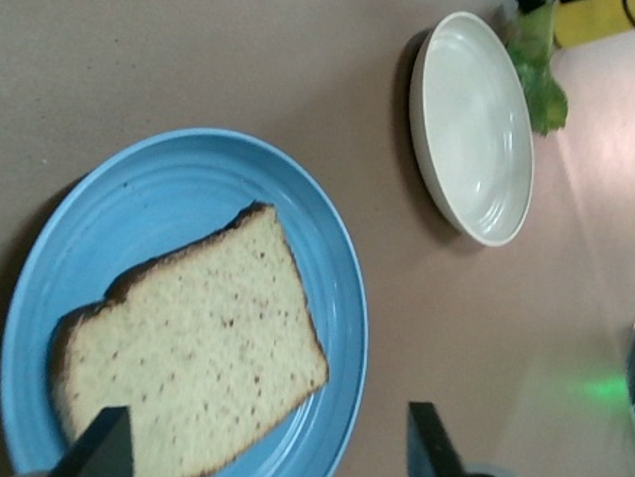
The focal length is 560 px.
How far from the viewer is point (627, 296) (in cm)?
86.2

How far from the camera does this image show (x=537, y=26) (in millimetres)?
599

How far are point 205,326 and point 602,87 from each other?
0.854 metres

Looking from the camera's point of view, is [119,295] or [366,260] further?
[366,260]

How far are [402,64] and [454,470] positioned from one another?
37.5 cm

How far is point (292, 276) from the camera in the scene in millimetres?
298

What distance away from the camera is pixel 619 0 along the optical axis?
64.9 cm

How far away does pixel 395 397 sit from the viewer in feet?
1.293

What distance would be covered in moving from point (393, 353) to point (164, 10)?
26.5 cm

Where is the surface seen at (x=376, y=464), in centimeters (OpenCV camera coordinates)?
(3.8, 14.7, 37.3)

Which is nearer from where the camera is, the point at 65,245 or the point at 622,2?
the point at 65,245

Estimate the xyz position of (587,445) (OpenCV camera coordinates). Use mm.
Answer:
(316, 242, 670)

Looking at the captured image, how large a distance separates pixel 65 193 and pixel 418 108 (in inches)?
10.68

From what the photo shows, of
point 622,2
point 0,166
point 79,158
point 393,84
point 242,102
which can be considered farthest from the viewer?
point 622,2

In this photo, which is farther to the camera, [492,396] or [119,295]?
[492,396]

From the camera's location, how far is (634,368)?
851 mm

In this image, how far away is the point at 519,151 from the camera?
21.81 inches

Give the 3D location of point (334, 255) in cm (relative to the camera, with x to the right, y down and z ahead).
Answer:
(1.0, 1.0, 33.0)

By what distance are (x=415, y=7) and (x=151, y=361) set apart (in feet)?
1.215

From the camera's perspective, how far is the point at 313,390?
299 mm

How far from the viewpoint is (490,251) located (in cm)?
52.7

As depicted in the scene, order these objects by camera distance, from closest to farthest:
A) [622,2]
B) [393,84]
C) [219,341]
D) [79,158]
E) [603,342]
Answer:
[79,158]
[219,341]
[393,84]
[622,2]
[603,342]

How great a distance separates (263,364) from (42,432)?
103mm
